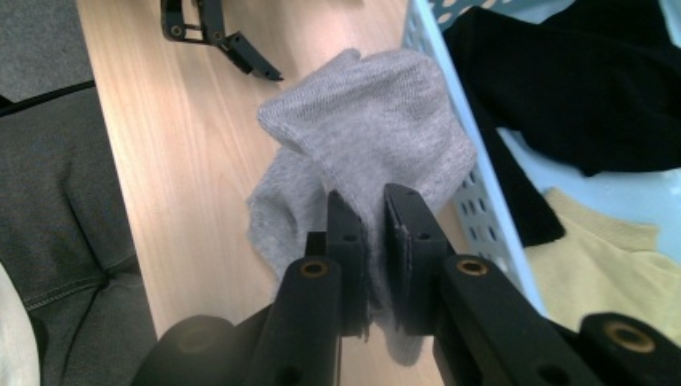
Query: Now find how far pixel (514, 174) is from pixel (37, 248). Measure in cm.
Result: 39.8 cm
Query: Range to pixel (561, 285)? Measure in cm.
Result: 21.4 cm
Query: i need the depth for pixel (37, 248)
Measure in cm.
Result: 31.2 cm
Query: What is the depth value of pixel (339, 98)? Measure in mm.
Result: 114 mm
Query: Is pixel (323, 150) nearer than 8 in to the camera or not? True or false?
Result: true
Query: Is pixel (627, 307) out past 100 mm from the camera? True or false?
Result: true
